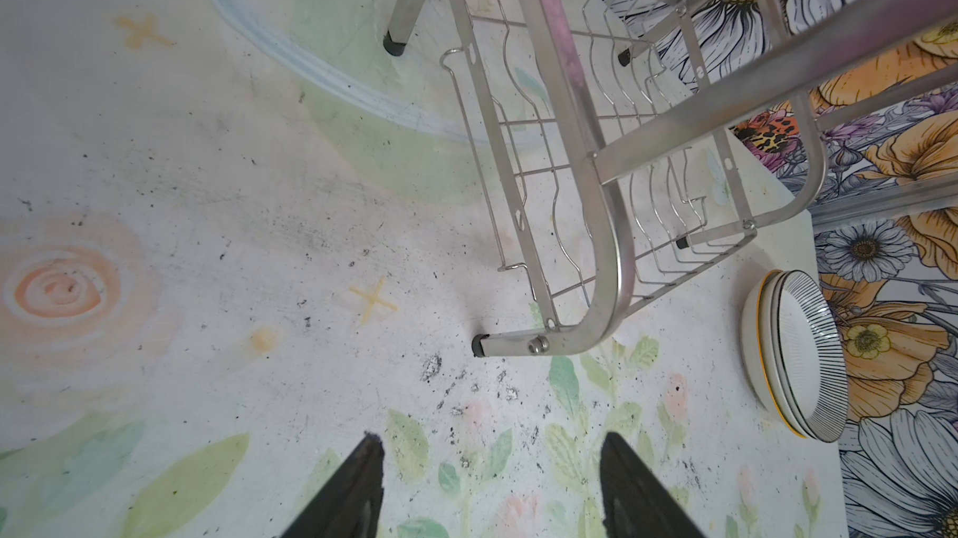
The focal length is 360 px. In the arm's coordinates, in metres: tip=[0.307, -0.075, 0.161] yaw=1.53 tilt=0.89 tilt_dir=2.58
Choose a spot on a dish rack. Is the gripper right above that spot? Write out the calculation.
Dish rack: pixel (603, 175)
Going straight down, the gripper lands at: (360, 405)
Offset right in the image ≈ 0.048 m
Offset up in the image ≈ 0.089 m
Image right, in the arm's axes = (cos(yaw), sin(yaw)) = (cos(1.53), sin(1.53)) = (0.041, 0.999)
Image up, in the arm's axes = (-sin(yaw), cos(yaw)) = (-0.999, 0.041)
Move = offset right · image right + offset up · image up = 0.048 · (0.041, 0.999) + 0.089 · (-0.999, 0.041) = (-0.087, 0.052) m
Target = tip + move = (0.307, -0.075) + (-0.087, 0.052) = (0.220, -0.023) m
Distance to move = √((-0.087)² + 0.052²) = 0.101 m
Lined up (within 0.02 m)? 0.101 ≥ 0.02, so no
